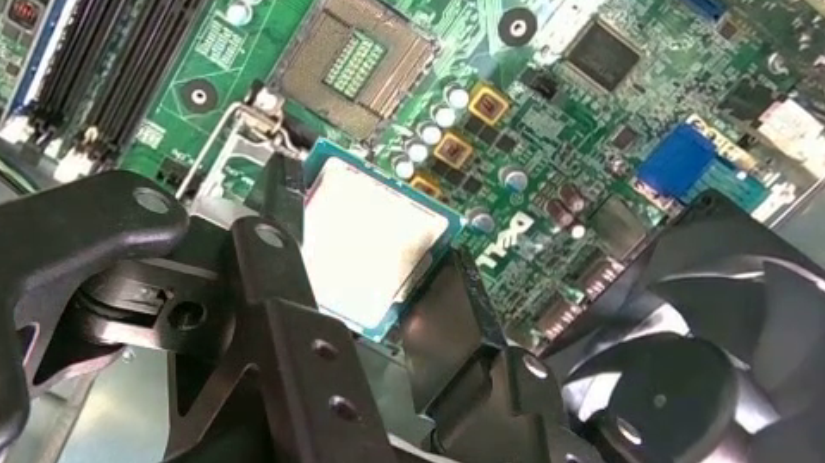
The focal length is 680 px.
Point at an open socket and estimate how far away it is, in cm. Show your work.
Pixel: (359, 47)
Endpoints: (322, 116), (390, 9)
Size in the image = √((390 − 322)² + (116 − 9)²) = 127 px
Physical size ≈ 4.0 cm
Depth = focal length × physical size / size in the image = 680 × 4.0 / 127 = 21.4 cm
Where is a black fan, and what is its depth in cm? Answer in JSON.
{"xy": [729, 393], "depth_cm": 15.5}
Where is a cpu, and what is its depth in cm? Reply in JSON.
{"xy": [371, 236], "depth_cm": 15.0}
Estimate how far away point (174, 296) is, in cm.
10.5
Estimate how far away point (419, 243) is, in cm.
15.2
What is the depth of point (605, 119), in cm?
23.2
